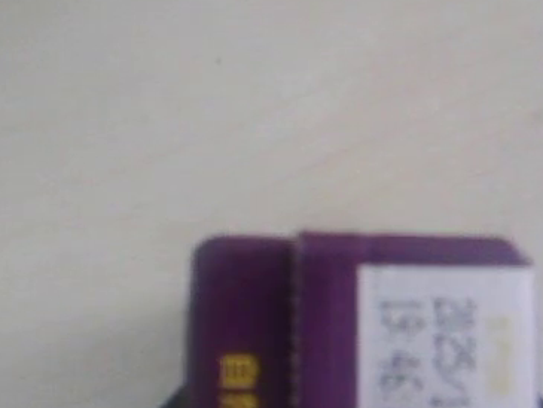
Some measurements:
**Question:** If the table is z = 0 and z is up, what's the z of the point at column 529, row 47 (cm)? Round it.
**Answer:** Approximately 0 centimeters

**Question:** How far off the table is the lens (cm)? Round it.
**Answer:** Approximately 15 centimeters

